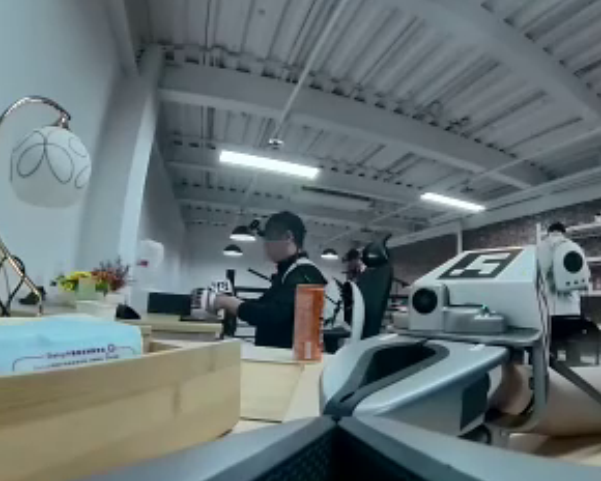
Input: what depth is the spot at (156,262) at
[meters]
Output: About 2.862 m
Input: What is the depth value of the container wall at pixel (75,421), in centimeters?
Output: About 12.0 cm
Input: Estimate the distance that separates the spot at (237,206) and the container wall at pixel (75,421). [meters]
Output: About 4.756 m
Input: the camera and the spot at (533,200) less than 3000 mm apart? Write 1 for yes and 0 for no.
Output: 0
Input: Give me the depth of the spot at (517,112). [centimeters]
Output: About 288.2 cm
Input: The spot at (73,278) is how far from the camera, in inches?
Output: About 48.1 in
